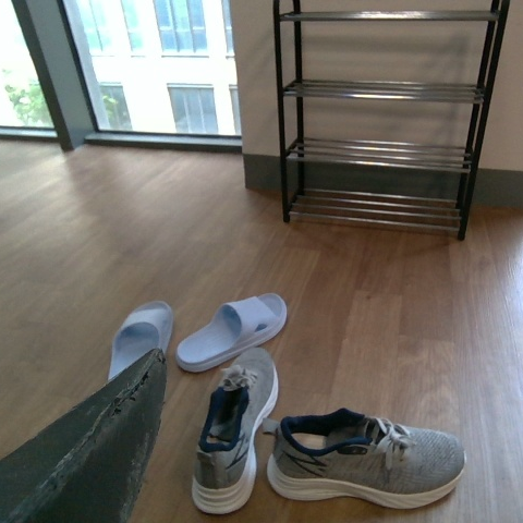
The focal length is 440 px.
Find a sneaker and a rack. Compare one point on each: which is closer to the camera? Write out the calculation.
Sneaker: pixel (243, 398), depth ≈ 60.4 cm
Rack: pixel (411, 213), depth ≈ 128.9 cm
Compare the depths: 60.4 < 128.9
Closer: sneaker
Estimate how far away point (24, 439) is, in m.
0.661
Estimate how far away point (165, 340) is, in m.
0.840
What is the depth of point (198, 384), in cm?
75.1
